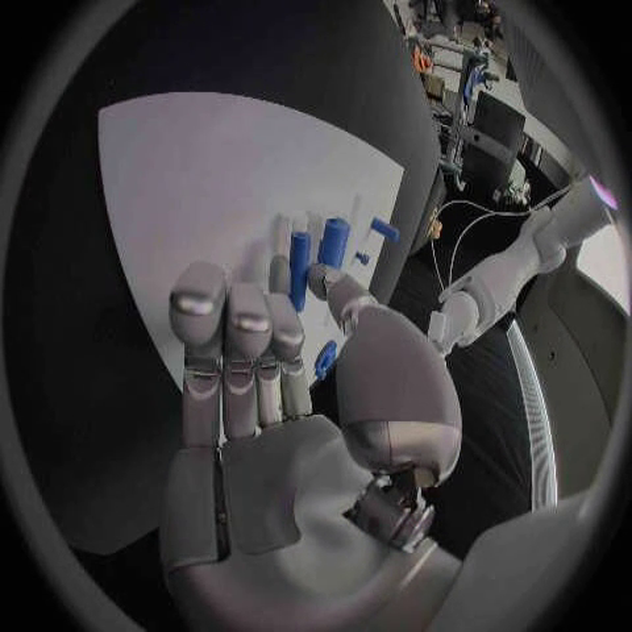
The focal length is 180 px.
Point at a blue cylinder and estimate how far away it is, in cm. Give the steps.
Pixel: (332, 249)
Endpoints: (322, 239), (345, 245)
Size in pixels = √((345 − 322)² + (245 − 239)²) = 24 px
Actual size ≈ 2.1 cm
Distance from the camera = focal length × actual size / size in pixels = 180 × 2.1 / 24 = 15.8 cm
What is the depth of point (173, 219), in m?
0.074
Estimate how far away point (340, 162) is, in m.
0.145
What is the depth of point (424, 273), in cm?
212.4
